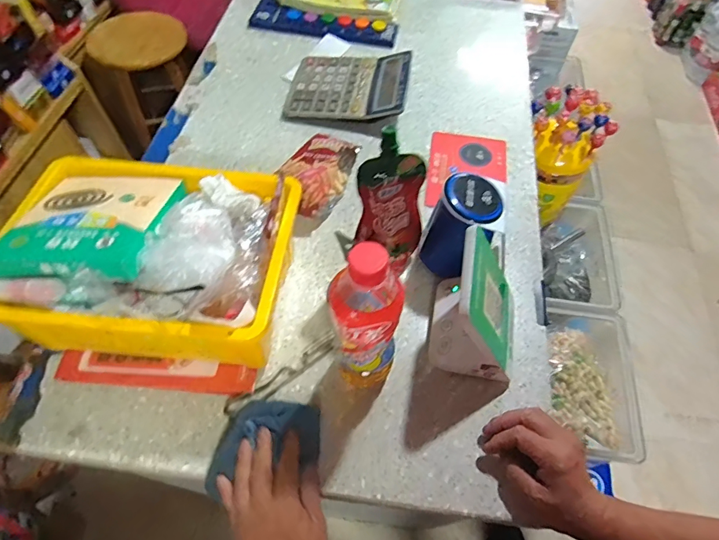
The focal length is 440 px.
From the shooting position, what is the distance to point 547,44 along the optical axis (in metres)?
1.408

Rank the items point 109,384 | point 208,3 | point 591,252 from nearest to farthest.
point 109,384 → point 591,252 → point 208,3

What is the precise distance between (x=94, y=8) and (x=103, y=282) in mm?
1509

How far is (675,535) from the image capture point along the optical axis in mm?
355

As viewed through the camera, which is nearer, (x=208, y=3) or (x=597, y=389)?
(x=597, y=389)

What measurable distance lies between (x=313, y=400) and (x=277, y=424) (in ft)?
0.158

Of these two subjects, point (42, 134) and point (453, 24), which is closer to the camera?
point (453, 24)

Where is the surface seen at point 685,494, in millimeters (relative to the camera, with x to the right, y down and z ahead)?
(1061, 730, 1333)

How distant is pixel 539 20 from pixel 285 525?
1.507 meters

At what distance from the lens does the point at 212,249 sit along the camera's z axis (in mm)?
419

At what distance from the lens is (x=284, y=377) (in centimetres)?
49.9

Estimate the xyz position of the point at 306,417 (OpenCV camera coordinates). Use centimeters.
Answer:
(-5.6, 15.9, 46.8)

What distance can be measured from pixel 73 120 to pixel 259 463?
56.72 inches

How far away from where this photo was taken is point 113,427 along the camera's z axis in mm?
476

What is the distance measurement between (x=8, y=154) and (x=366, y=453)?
1221 millimetres

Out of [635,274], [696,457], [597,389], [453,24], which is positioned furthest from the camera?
[635,274]

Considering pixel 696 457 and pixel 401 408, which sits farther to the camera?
pixel 696 457

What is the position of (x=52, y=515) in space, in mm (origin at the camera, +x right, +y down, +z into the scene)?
(-871, 701, 1271)

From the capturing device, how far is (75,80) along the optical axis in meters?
1.376

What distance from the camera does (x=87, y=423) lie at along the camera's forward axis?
19.04 inches

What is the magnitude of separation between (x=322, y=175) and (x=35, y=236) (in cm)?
32.0

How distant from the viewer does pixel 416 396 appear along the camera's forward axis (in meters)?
0.487

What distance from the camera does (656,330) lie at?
4.891ft
